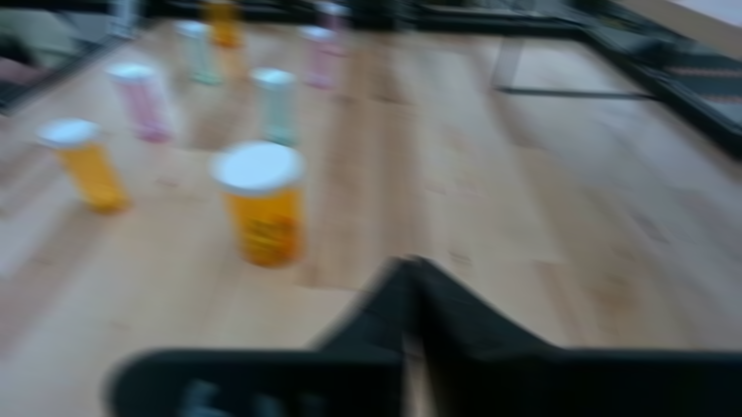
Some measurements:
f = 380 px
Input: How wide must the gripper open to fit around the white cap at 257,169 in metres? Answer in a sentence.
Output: Width-wise, the white cap at 257,169 comes in at 0.044 m.
